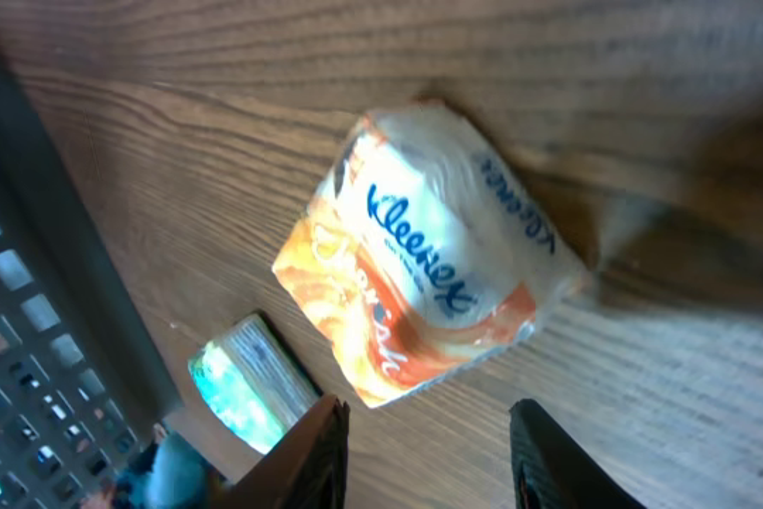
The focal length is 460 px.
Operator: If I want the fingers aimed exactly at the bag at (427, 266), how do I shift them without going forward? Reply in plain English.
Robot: The alignment correction needed for the bag at (427, 266) in the gripper frame is 0.002 m left and 0.034 m up.
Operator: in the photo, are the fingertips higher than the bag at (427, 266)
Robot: No.
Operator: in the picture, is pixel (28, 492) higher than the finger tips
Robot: No.
